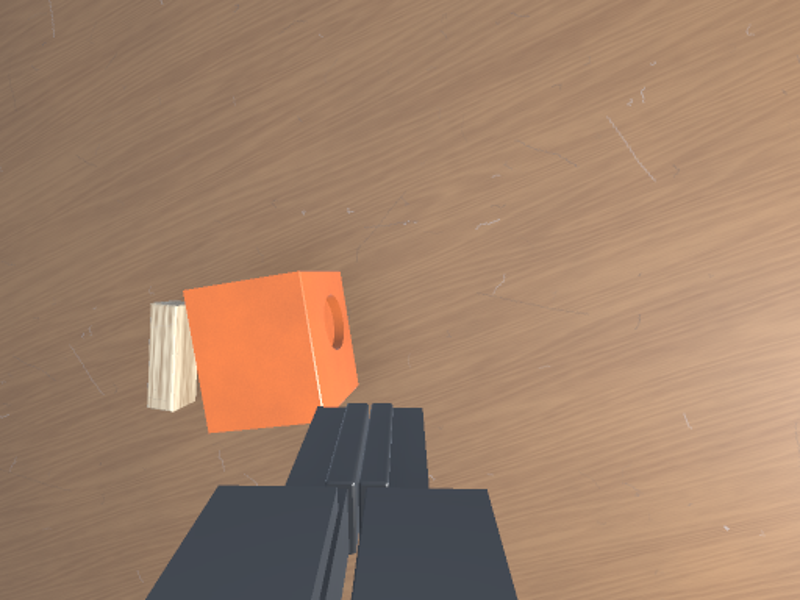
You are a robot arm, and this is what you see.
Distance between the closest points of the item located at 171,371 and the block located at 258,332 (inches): 1.2
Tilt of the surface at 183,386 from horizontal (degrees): 90
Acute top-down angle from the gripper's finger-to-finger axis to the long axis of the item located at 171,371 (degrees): 85
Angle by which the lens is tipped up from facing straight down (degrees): 10
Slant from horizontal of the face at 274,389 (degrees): 0
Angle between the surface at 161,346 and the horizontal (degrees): 0
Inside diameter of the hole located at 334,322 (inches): 1.1
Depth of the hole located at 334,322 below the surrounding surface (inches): 0.2
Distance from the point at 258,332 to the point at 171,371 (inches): 3.2
